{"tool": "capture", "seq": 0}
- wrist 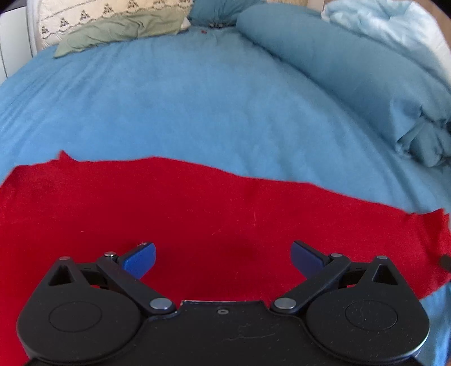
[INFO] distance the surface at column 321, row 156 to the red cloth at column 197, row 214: 19 cm
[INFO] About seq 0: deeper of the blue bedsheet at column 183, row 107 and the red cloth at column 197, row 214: the blue bedsheet
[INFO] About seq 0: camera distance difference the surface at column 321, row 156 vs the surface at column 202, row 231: 8 cm
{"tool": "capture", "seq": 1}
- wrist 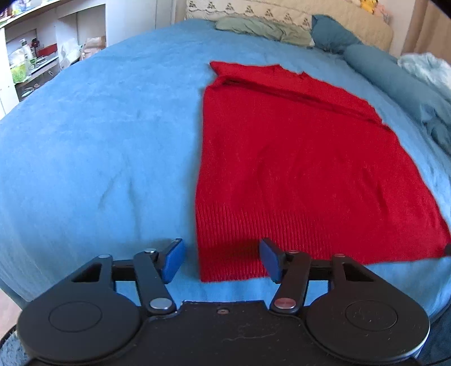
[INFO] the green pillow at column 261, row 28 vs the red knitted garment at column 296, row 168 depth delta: 77 cm
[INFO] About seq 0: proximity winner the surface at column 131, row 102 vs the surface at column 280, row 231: the surface at column 280, row 231
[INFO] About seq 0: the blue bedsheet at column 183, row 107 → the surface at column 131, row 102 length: 10 cm
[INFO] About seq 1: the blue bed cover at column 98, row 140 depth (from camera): 21 cm
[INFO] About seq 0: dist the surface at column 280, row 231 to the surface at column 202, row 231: 7 cm
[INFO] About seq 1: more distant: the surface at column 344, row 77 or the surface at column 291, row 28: the surface at column 291, row 28
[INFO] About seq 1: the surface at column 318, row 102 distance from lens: 38 cm
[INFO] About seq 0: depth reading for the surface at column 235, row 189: 22 cm
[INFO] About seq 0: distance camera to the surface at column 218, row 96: 34 cm
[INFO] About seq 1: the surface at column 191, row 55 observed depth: 48 cm
